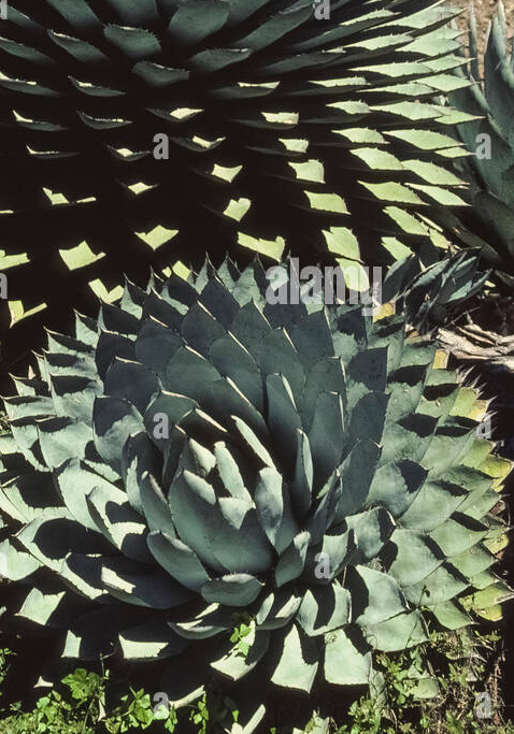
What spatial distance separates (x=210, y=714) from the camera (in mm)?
2791

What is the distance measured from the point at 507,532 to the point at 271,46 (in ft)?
4.81

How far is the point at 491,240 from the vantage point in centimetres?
405

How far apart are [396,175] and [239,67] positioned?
599 millimetres

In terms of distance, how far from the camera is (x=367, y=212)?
3.75 m

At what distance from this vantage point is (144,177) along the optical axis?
3440 mm

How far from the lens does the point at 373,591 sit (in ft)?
9.15

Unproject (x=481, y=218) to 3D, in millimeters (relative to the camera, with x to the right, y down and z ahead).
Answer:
(716, -474, 4016)

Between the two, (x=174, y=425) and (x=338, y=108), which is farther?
(x=338, y=108)

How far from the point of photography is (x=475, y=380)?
384 cm

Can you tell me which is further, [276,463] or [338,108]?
[338,108]

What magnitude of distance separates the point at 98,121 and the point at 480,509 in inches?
54.5

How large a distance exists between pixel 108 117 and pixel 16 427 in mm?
887

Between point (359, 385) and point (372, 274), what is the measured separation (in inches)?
35.9

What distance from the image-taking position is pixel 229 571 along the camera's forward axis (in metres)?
2.74

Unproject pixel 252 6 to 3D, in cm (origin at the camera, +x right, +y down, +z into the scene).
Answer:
(-1, -95, 333)

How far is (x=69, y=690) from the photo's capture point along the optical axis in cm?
292

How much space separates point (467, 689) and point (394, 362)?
814mm

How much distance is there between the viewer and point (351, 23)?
3.46m

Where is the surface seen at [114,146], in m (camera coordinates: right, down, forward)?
(-0.38, -0.59, 3.39)

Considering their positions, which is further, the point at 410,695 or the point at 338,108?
the point at 338,108
